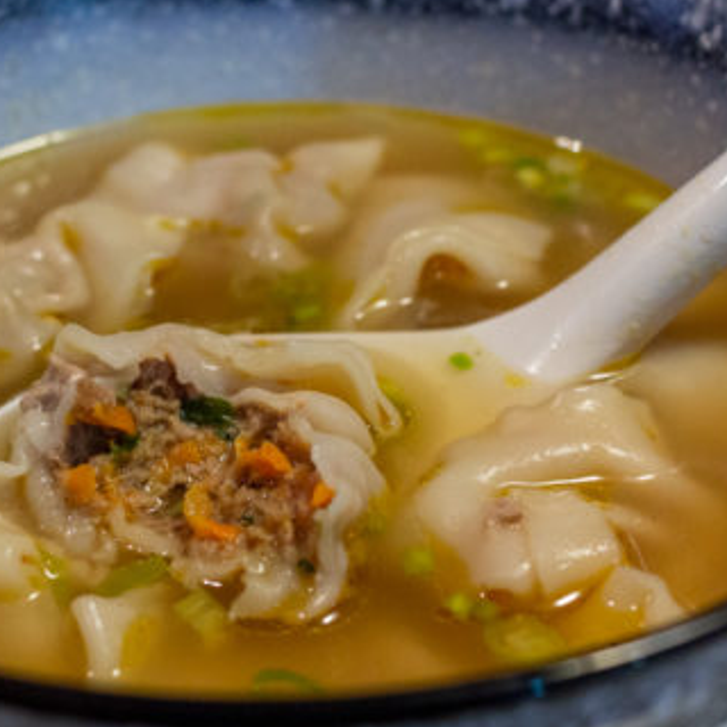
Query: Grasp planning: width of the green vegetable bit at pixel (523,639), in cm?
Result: 0.6cm
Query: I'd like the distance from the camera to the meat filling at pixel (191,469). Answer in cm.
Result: 27.1cm
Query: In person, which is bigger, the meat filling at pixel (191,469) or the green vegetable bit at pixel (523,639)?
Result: the meat filling
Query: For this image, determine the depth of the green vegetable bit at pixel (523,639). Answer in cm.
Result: 25.2cm
